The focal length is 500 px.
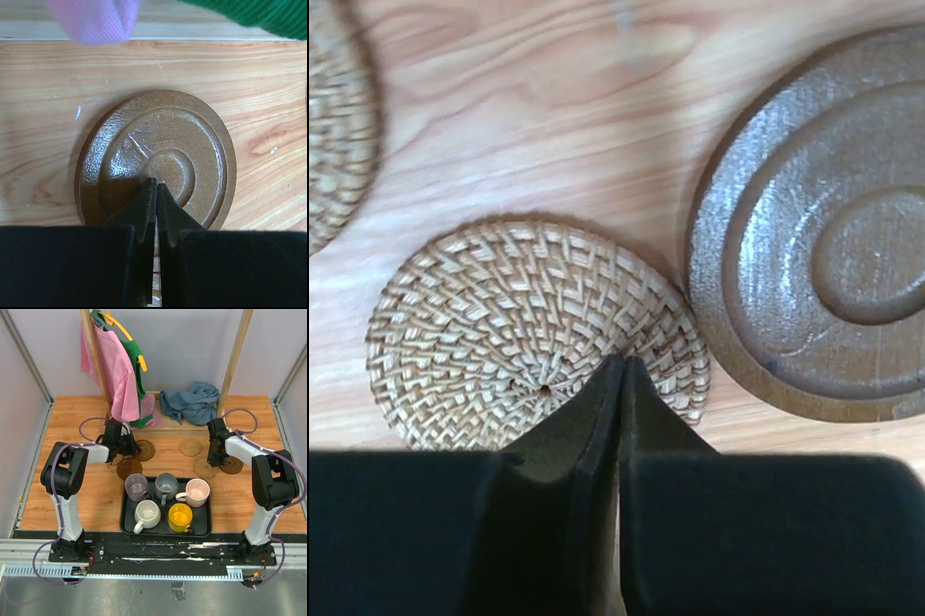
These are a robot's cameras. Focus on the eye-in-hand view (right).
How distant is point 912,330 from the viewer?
13.8 centimetres

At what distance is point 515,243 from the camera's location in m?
0.138

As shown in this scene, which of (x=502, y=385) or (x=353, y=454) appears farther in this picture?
(x=502, y=385)

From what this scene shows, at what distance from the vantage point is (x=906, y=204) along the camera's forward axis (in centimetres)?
12.5

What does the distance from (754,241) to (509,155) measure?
6.8cm

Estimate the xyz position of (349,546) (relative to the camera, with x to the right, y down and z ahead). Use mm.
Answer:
(-16, 14, 31)

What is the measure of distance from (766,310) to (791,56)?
0.065 meters

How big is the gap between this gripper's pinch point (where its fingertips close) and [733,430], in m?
0.049

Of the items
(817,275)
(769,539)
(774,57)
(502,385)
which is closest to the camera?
(769,539)

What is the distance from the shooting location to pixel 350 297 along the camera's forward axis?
153 mm

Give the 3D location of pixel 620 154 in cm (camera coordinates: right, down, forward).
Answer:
(0.1, -3.9, 12.8)

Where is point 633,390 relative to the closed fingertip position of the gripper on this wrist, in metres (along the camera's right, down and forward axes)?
(0.002, 0.000, -0.037)

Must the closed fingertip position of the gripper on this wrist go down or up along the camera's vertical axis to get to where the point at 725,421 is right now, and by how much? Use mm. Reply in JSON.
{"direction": "down", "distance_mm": 20}

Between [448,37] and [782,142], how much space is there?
0.274 ft

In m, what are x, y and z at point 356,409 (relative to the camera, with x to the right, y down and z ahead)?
(-0.089, 0.035, 0.174)

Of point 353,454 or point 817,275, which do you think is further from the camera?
point 817,275

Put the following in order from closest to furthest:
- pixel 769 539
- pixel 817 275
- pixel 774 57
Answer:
pixel 769 539
pixel 774 57
pixel 817 275

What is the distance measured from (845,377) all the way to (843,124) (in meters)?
0.073

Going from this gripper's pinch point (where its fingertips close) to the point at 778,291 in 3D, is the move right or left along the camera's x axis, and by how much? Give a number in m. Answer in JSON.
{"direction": "right", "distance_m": 0.043}

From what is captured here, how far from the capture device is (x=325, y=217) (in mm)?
137

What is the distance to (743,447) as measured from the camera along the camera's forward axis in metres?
0.173

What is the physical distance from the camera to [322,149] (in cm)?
12.8

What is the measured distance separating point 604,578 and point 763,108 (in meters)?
0.105

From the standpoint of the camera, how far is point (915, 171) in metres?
0.121

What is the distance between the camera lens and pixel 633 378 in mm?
122

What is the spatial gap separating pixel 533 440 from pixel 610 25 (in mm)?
94
